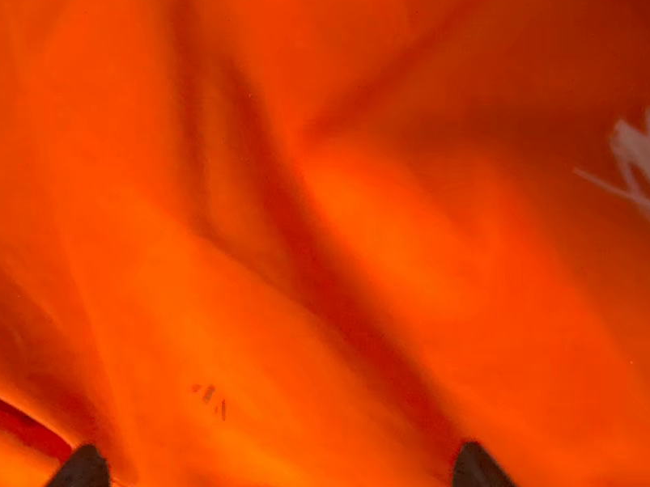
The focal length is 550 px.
range to the surface at (130,481) (cm) = 21
the surface at (457,478) depth from viewpoint (cm) = 10
the surface at (550,235) camera range (cm) = 15
nearer item, the surface at (1,381) vs the surface at (393,349) = surface at (393,349)
